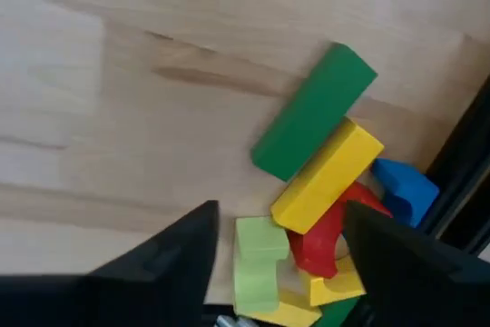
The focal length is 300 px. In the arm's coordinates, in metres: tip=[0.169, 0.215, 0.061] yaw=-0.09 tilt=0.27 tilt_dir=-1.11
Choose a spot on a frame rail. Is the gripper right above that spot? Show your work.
Frame rail: pixel (477, 154)
Spot straight below the gripper: (261, 133)
Error right in the image ~ 0.135 m
Error up in the image ~ -0.020 m
Image right, in the arm's axes = (cos(yaw), sin(yaw)) = (cos(-0.09), sin(-0.09)) = (0.996, -0.090)
Image up, in the arm's axes = (-sin(yaw), cos(yaw)) = (0.090, 0.996)
Move = error right * image right + error up * image up = 0.135 * (0.996, -0.090) + (-0.020) * (0.090, 0.996) = (0.133, -0.032) m
New position = tip + move = (0.169, 0.215) + (0.133, -0.032) = (0.302, 0.183) m
Distance to move = sqrt(0.133**2 + (-0.032)**2) = 0.137 m
Lined up (within 0.02 m)? 0.137 >= 0.02, so no
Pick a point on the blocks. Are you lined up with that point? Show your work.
Blocks: pixel (318, 204)
Spot straight below the gripper: (261, 133)
Error right in the image ~ 0.034 m
Error up in the image ~ -0.046 m
Image right, in the arm's axes = (cos(yaw), sin(yaw)) = (cos(-0.09), sin(-0.09)) = (0.996, -0.090)
Image up, in the arm's axes = (-sin(yaw), cos(yaw)) = (0.090, 0.996)
Move = error right * image right + error up * image up = 0.034 * (0.996, -0.090) + (-0.046) * (0.090, 0.996) = (0.030, -0.049) m
New position = tip + move = (0.169, 0.215) + (0.030, -0.049) = (0.199, 0.166) m
Distance to move = sqrt(0.030**2 + (-0.049)**2) = 0.057 m
Lined up (within 0.02 m)? 0.057 >= 0.02, so no
